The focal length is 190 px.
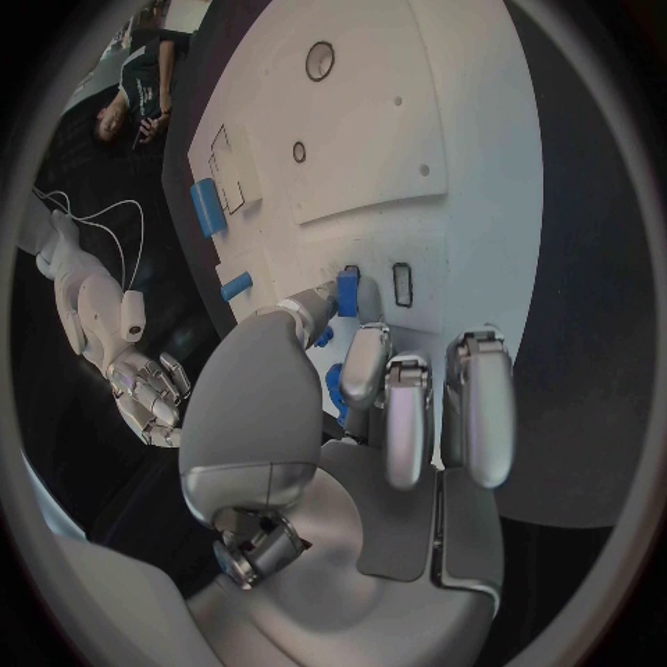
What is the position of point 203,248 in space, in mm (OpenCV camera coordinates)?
(-283, -147, 329)

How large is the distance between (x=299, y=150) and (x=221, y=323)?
50.6cm

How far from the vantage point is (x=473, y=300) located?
0.328 ft

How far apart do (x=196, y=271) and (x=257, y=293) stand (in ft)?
1.21

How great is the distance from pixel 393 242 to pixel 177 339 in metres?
1.37

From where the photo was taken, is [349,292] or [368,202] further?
[349,292]

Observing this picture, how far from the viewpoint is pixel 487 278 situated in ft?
0.29

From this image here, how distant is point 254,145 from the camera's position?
13.2 centimetres

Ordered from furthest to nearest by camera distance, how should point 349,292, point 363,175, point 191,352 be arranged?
1. point 191,352
2. point 349,292
3. point 363,175

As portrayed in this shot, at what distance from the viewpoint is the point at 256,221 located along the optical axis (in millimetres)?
183

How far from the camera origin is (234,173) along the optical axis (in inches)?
5.56

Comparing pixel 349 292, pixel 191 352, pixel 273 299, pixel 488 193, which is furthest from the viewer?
pixel 191 352

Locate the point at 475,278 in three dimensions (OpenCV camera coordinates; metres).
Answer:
(0.083, -0.026, 0.093)

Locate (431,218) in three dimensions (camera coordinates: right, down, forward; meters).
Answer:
(0.054, -0.053, 0.093)

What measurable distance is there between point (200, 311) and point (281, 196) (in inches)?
48.05

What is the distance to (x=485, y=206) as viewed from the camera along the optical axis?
0.232 feet

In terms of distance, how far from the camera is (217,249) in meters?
0.28

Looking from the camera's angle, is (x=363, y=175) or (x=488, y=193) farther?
(x=363, y=175)

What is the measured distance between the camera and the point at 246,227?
0.648ft

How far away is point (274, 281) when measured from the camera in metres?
0.22

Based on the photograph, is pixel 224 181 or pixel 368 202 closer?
pixel 368 202

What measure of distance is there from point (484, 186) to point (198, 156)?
0.33 meters

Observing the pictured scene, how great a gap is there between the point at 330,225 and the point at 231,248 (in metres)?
0.19
